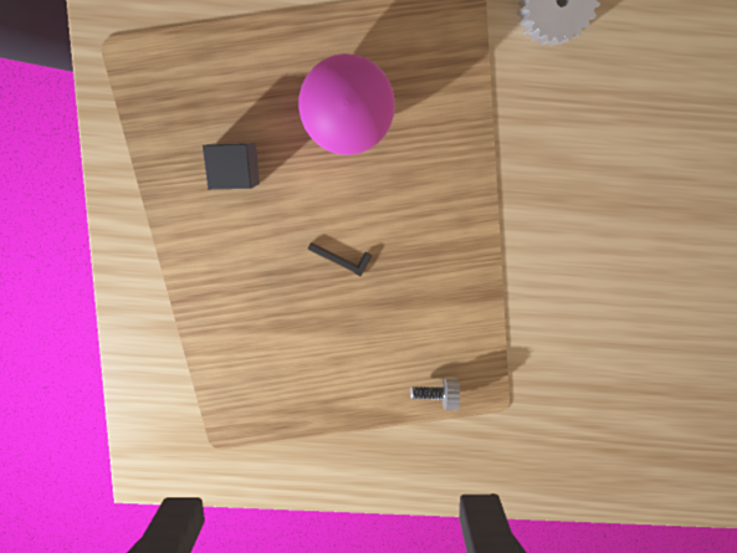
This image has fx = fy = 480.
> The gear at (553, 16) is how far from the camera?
33.8 cm
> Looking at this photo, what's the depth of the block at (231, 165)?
35.0 cm
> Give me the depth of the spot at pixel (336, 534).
125.0 cm
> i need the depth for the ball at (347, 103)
30.6 cm
